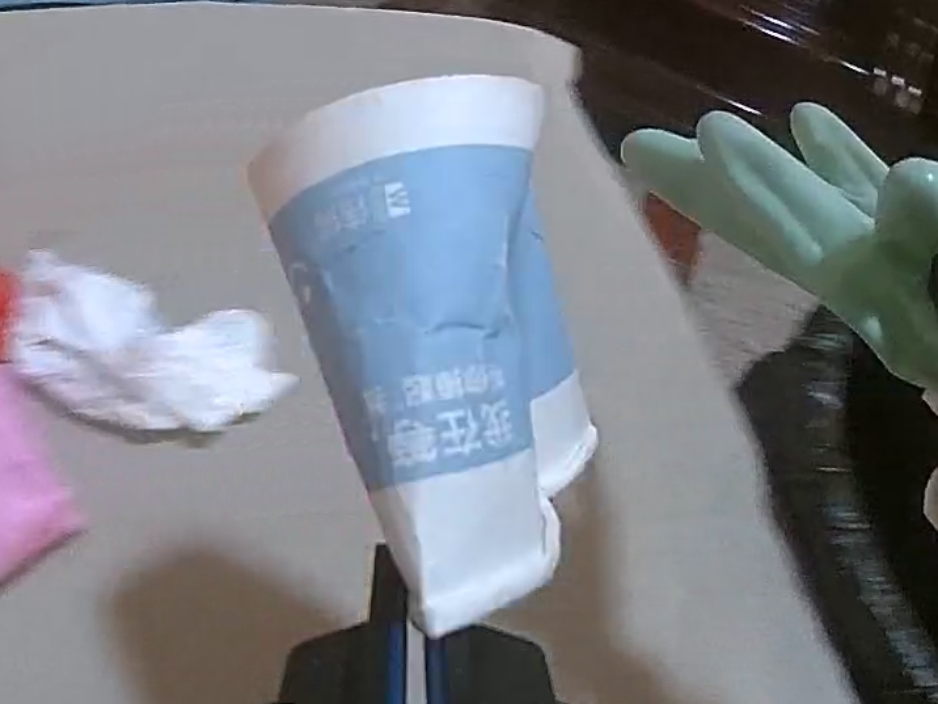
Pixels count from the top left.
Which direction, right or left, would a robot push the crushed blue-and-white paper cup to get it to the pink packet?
left

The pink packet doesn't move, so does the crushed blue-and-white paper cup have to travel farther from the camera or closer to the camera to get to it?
farther

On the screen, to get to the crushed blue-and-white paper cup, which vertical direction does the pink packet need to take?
up

